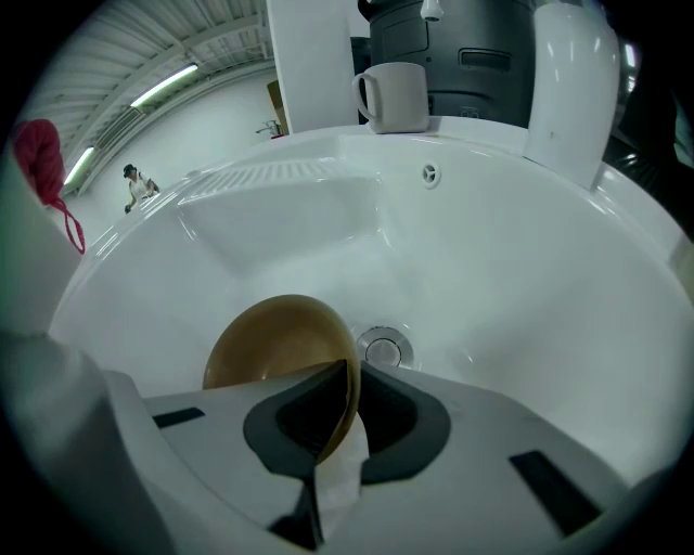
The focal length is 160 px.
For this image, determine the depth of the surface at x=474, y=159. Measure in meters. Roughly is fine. 0.10 m.
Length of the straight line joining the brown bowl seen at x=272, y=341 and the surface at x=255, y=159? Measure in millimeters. 397 mm.
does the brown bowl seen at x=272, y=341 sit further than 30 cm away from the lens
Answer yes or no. No.
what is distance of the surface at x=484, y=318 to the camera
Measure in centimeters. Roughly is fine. 12 cm.
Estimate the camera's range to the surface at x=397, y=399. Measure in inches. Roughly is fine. 3 in.
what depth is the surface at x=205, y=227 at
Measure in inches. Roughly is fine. 7 in.
